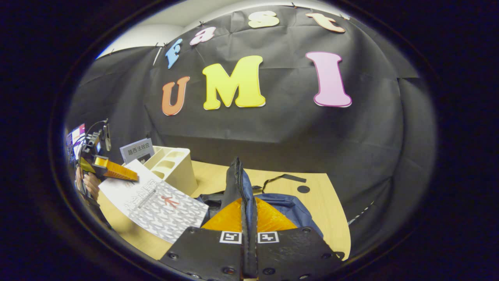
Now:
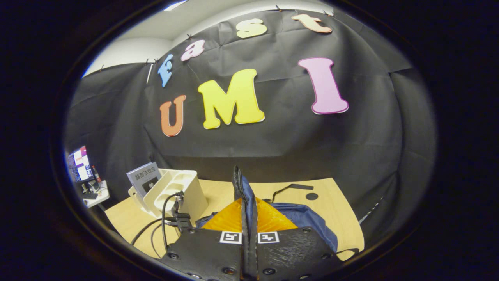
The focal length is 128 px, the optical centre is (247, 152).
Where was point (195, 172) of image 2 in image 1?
[188, 150]
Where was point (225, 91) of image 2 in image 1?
[229, 74]
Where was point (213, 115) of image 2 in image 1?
[214, 97]
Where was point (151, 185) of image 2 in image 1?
[143, 161]
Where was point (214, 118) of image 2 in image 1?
[215, 99]
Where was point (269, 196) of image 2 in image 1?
[261, 184]
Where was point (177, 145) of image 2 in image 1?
[174, 124]
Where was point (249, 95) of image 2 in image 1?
[252, 80]
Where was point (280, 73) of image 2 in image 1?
[286, 63]
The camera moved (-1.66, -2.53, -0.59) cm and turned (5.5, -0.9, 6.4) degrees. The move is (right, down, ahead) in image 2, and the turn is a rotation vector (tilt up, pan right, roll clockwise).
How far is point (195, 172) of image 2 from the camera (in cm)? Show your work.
Same point in image 1: (188, 150)
Lens distortion: small
Corrected for the turn = (188, 150) rotated by (-5.5, 0.9, -6.4) degrees = (191, 169)
Disparity in x = 191 − 195 = -4 px, too small to triangulate
Depth ≈ 47.7 cm
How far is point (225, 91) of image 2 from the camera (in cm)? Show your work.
Same point in image 1: (229, 74)
Lens distortion: too large to triangulate
Depth ≈ 59.4 cm
